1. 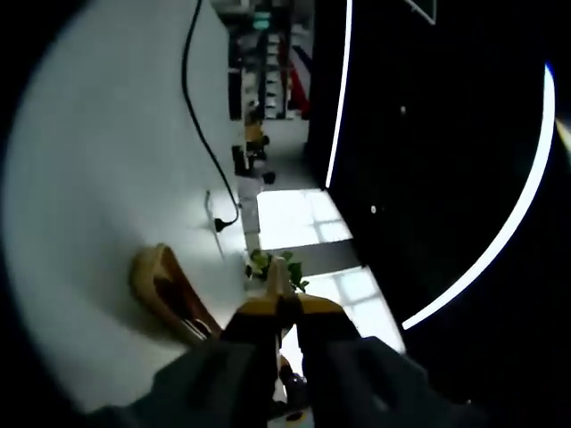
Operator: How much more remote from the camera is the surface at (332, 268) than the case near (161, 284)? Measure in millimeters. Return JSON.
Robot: {"estimate_mm": 2832}
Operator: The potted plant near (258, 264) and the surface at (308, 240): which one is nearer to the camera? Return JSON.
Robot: {"estimate": "potted plant near (258, 264)"}
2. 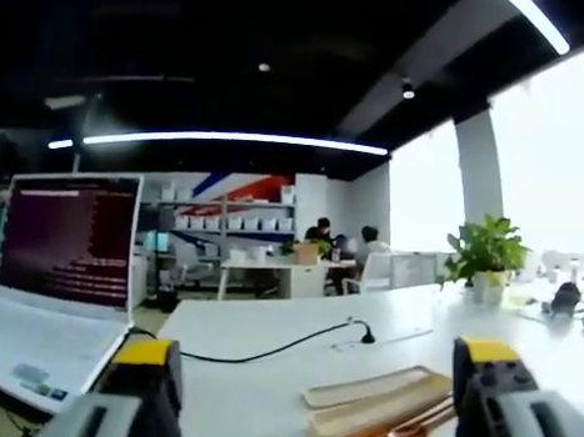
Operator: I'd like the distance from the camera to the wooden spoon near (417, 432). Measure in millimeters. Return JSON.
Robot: {"estimate_mm": 207}
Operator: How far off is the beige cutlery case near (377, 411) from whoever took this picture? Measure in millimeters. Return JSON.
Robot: {"estimate_mm": 283}
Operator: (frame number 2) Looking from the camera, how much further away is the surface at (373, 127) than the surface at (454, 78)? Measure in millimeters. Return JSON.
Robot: {"estimate_mm": 1597}
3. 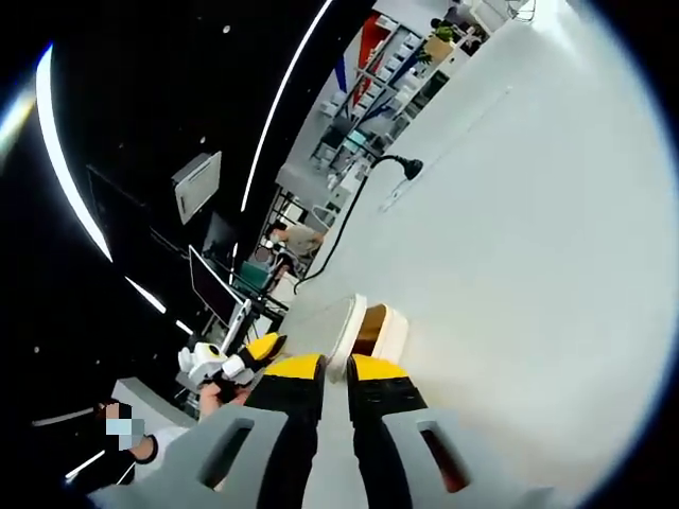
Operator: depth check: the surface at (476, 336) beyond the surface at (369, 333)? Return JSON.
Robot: {"estimate": false}
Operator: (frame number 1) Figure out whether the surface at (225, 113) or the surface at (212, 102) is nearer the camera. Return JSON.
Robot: {"estimate": "surface at (212, 102)"}
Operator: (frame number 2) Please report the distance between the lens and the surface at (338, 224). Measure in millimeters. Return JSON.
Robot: {"estimate_mm": 5628}
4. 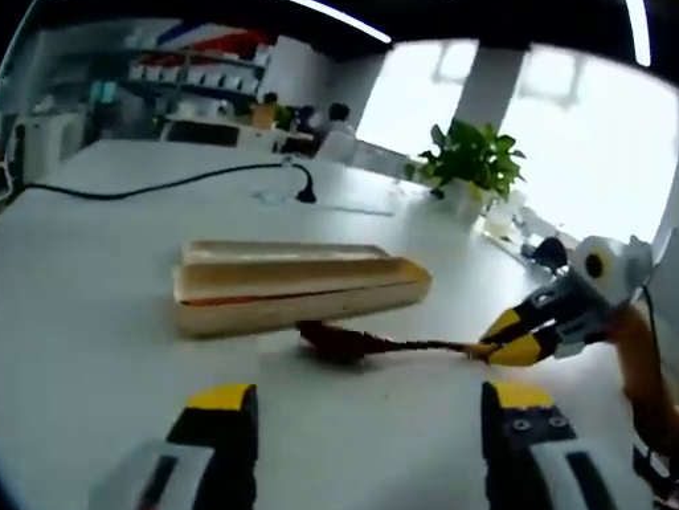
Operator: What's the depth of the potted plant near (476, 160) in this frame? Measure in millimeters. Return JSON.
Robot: {"estimate_mm": 811}
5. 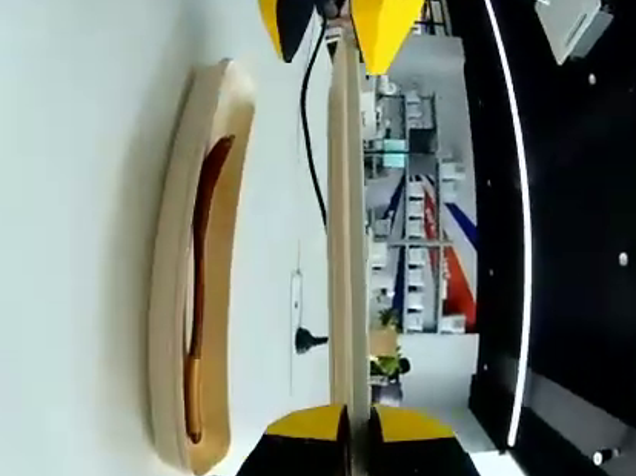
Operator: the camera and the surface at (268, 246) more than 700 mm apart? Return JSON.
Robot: {"estimate": false}
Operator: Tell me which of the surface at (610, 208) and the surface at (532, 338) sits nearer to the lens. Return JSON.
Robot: {"estimate": "surface at (610, 208)"}
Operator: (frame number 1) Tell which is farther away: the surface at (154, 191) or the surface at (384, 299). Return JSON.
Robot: {"estimate": "surface at (384, 299)"}
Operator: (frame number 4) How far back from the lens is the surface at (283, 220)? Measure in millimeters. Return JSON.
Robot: {"estimate_mm": 374}
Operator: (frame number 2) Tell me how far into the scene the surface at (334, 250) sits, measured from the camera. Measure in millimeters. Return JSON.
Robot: {"estimate_mm": 3339}
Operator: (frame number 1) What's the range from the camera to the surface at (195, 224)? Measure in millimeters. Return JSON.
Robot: {"estimate_mm": 277}
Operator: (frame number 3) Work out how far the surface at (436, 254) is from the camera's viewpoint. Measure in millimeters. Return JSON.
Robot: {"estimate_mm": 166}
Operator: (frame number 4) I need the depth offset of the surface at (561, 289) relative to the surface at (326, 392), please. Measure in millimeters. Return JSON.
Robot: {"estimate_mm": 66}
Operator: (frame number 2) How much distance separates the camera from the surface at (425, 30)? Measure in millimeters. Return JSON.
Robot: {"estimate_mm": 1581}
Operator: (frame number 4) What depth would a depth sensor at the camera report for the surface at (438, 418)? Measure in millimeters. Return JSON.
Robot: {"estimate_mm": 143}
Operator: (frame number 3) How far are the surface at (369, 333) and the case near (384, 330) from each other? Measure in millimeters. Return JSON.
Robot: {"estimate_mm": 13}
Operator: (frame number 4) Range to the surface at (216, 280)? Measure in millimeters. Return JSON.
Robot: {"estimate_mm": 194}
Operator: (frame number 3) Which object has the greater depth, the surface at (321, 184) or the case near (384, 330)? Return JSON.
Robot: {"estimate": "surface at (321, 184)"}
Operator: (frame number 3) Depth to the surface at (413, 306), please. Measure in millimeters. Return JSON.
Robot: {"estimate_mm": 157}
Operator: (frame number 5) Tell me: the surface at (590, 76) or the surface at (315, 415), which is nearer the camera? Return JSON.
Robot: {"estimate": "surface at (315, 415)"}
